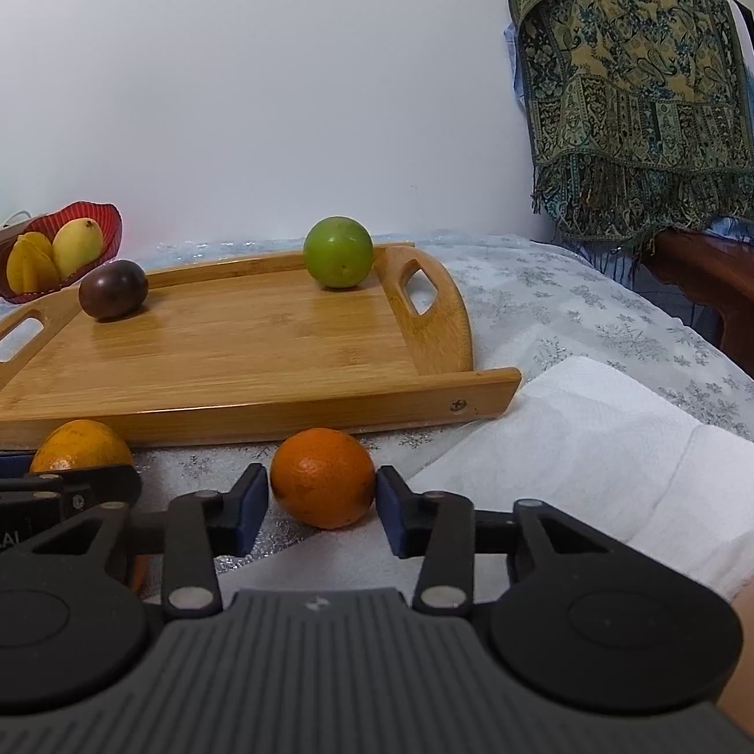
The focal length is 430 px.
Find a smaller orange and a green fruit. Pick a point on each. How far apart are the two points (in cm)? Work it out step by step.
Smaller orange: at (322, 475), depth ≈ 13.3 cm
Green fruit: at (339, 245), depth ≈ 32.2 cm
Gap across the image ≈ 13.0 cm
Depth gap = 32.2 − 13.3 = 18.9 cm
Straight-line distance = √(gap across the image² + depth gap²) = √(13.0² + 18.9²) = 22.9 cm
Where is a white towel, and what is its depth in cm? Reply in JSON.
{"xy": [586, 441], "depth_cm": 17.7}
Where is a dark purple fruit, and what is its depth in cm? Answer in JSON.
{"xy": [113, 289], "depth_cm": 33.4}
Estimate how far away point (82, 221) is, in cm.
48.6
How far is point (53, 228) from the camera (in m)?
0.61
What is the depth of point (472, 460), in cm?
18.2
